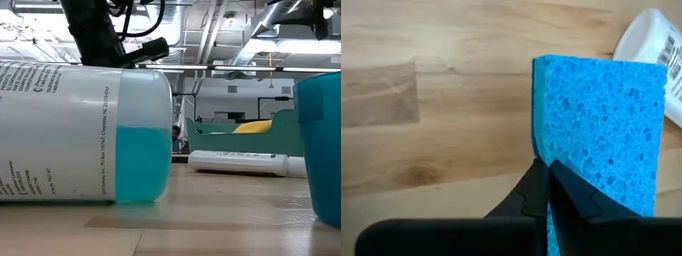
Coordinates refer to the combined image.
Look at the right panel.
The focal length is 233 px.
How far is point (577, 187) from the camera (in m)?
0.076
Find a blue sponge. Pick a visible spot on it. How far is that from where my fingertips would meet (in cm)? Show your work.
Where the fingertips would meet: at (549, 169), depth ≈ 11.0 cm
Blue sponge: at (602, 130), depth ≈ 10.5 cm
Ahead = object depth - fingertip depth = 10.5 - 11.0 = -0.5 cm
Right of the fingertips ≈ 2.3 cm
Down from the fingertips ≈ -1.8 cm
Straight-line distance = √(ahead² + right² + down²) = √((-0.5)² + 2.3² + (-1.8)²) = 3.0 cm
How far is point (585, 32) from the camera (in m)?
0.195
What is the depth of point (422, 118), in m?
0.156
